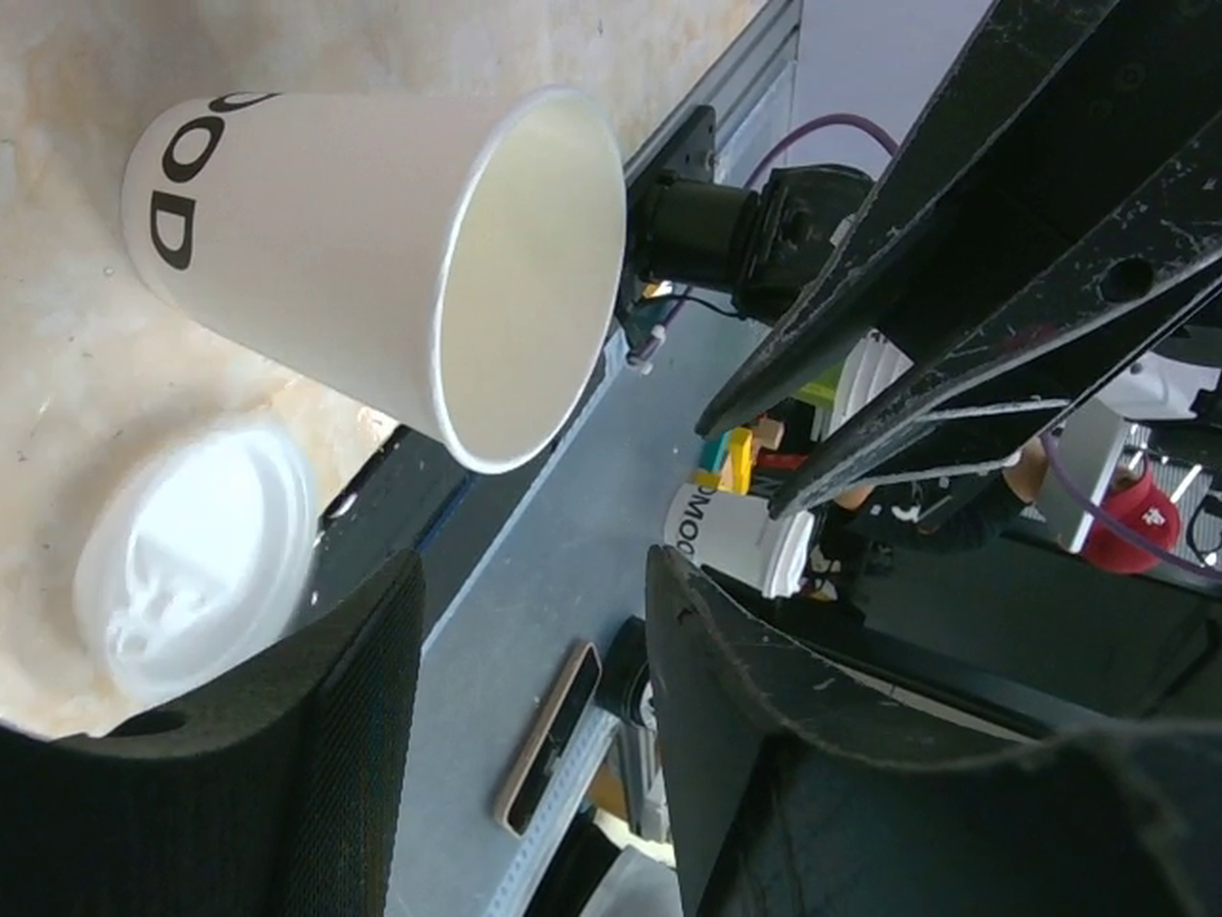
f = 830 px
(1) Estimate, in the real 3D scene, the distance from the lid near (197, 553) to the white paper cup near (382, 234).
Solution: Around 0.160 m.
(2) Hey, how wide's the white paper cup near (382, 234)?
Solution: Around 0.069 m.
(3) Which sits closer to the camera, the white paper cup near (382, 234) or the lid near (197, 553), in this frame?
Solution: The white paper cup.
